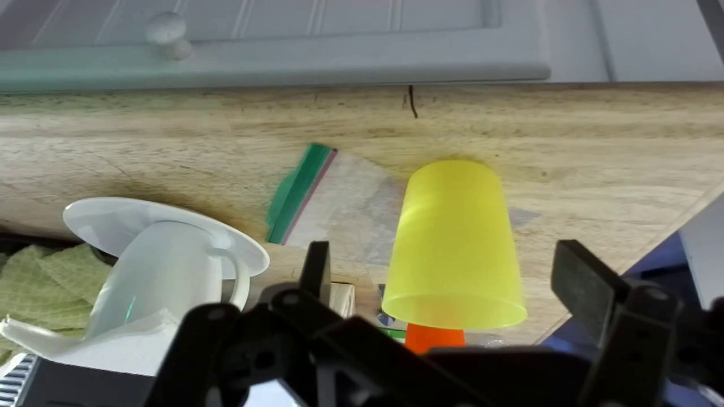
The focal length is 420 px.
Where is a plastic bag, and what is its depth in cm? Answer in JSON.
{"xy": [362, 208], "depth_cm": 31.2}
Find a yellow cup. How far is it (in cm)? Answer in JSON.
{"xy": [456, 237], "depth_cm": 21.1}
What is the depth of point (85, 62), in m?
0.276
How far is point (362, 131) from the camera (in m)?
0.235
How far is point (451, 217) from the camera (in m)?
0.219
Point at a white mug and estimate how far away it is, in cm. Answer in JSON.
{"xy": [164, 271], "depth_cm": 31.9}
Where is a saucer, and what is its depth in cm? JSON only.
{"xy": [108, 217], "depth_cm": 34.0}
